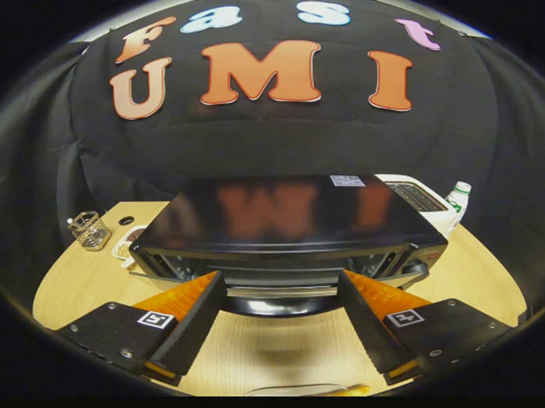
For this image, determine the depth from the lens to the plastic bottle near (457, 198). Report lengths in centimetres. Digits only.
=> 39.8
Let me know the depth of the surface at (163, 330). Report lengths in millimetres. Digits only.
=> 64
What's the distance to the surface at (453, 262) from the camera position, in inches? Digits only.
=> 14.7
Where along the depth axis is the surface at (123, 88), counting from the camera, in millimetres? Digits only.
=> 608
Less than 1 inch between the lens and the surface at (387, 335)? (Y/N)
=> N.
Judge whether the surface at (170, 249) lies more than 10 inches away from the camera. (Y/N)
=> N.
